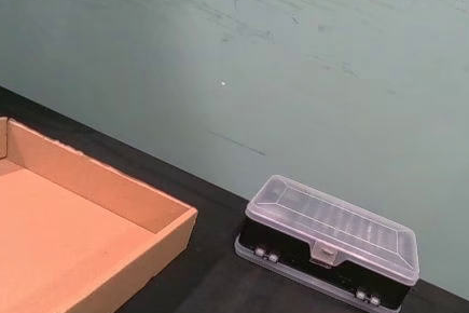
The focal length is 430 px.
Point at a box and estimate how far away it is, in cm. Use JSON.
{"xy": [305, 234], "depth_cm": 35.3}
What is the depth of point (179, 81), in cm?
74.9
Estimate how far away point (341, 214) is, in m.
0.40
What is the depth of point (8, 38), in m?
0.84
